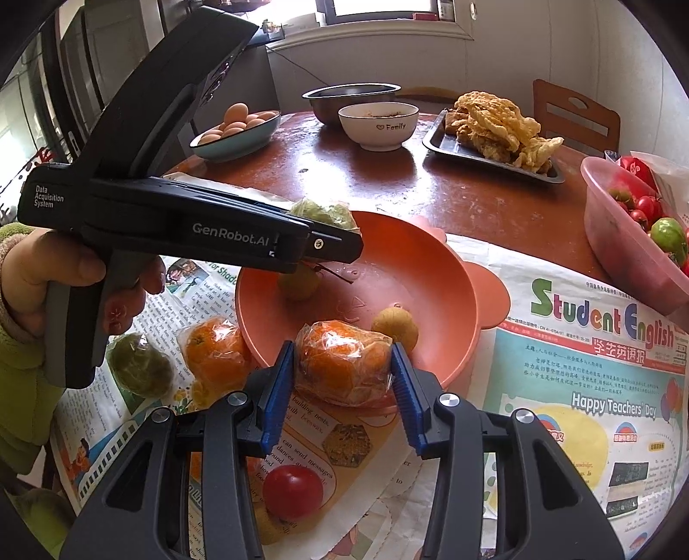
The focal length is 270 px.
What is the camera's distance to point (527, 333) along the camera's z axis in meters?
0.14

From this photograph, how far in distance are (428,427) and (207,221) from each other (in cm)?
9.3

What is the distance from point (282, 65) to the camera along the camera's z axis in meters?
0.89

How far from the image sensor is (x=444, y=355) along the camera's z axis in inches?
5.04

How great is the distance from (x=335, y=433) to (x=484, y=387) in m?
0.09

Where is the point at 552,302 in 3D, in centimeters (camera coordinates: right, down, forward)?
(15.4, 1.3, 14.7)

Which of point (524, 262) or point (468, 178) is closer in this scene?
point (524, 262)

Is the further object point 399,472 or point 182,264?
point 182,264

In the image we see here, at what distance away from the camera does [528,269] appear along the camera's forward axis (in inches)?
6.55

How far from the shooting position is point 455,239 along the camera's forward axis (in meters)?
0.20

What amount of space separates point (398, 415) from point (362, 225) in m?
0.14

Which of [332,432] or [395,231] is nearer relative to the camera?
[332,432]

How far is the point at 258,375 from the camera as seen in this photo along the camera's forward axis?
0.09 metres

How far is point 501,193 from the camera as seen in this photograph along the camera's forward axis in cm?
24.5

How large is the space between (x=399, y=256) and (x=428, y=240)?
2.4 cm

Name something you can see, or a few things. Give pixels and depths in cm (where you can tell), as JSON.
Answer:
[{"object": "newspaper", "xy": [560, 388]}, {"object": "red tomato", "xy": [293, 491], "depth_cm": 8.6}, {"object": "wrapped orange", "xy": [342, 366], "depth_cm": 9.7}]

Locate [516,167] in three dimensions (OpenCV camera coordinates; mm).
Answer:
(215, -144, 250)

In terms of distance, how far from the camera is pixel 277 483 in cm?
8.9
